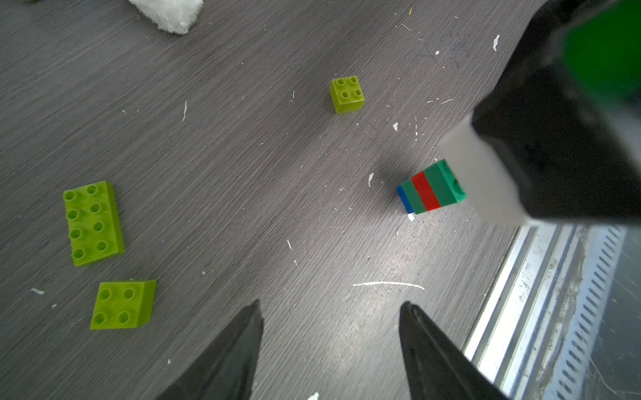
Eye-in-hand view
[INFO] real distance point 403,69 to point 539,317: 12.6 inches
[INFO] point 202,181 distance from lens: 8.8 inches
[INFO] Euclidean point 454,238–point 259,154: 9.3 inches
